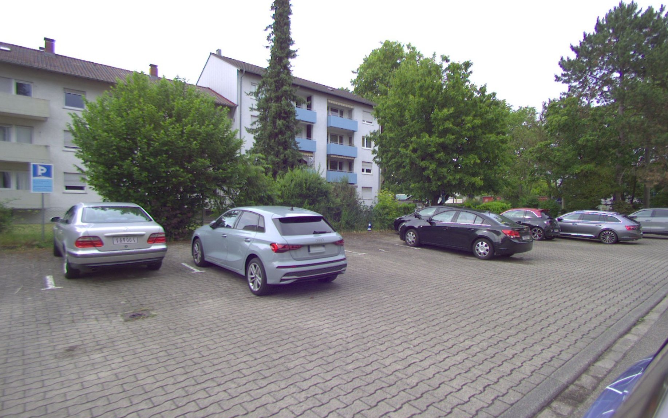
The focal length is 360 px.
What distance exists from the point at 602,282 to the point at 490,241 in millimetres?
3595

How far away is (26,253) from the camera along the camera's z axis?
28.9 feet

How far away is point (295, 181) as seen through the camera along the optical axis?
52.5 feet

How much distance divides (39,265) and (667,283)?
1299cm

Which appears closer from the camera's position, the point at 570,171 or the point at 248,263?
the point at 248,263

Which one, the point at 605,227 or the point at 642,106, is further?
the point at 642,106

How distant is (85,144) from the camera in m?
11.4

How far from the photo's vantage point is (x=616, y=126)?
25585mm

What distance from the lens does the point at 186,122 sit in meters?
11.2

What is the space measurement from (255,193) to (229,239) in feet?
24.4

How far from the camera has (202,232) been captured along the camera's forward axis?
803cm

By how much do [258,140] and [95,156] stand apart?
41.6 feet

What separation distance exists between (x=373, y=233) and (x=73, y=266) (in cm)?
1222

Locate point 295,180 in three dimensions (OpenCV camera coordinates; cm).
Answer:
(-171, -122, 1607)

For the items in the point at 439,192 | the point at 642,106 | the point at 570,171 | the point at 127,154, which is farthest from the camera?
the point at 570,171

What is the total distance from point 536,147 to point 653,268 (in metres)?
20.5

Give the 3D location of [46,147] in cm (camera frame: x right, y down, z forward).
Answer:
(-1802, -369, 2235)

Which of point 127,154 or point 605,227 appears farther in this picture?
point 605,227

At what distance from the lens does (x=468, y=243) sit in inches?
452

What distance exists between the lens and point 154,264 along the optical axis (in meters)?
7.54

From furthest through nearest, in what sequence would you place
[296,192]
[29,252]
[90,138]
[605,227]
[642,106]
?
[642,106]
[605,227]
[296,192]
[90,138]
[29,252]

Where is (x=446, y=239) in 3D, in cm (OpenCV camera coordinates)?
(374, 98, 1211)

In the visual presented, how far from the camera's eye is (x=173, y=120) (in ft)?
36.9
